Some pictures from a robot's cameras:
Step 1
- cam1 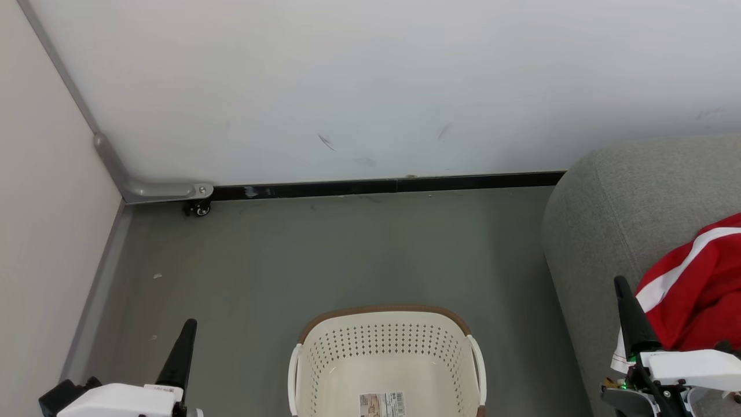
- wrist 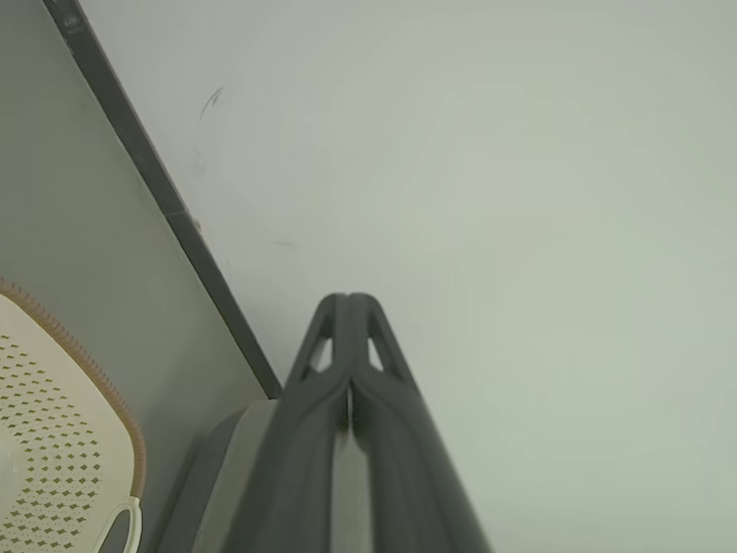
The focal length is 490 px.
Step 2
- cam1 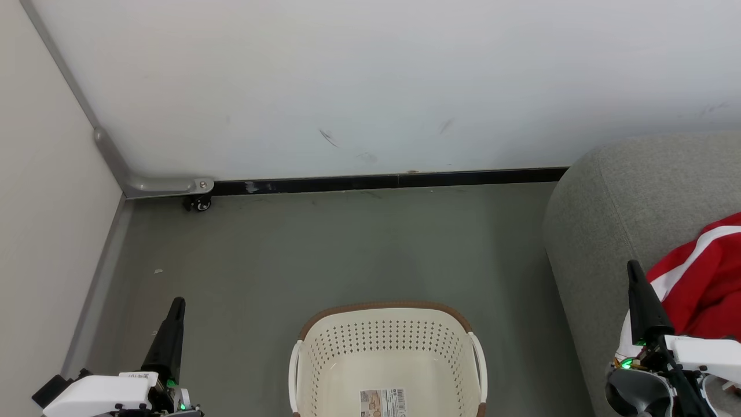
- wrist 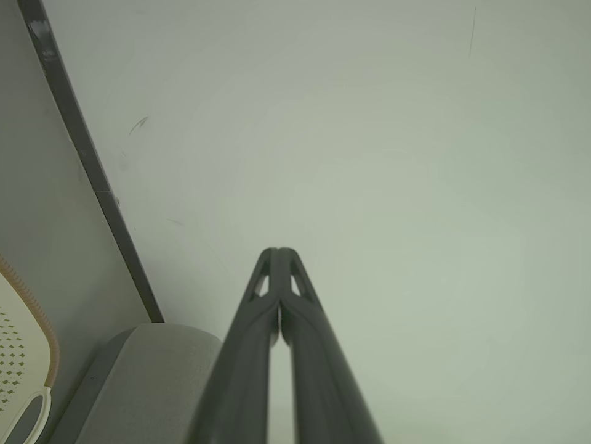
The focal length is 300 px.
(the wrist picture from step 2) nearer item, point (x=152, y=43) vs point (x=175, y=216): Point (x=152, y=43)
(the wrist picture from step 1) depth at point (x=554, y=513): 110 centimeters
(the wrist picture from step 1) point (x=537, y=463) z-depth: 103 centimeters
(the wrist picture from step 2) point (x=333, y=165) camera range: 62 centimeters
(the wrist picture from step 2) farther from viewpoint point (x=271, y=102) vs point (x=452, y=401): Point (x=452, y=401)
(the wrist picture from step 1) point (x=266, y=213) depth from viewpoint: 80 centimeters
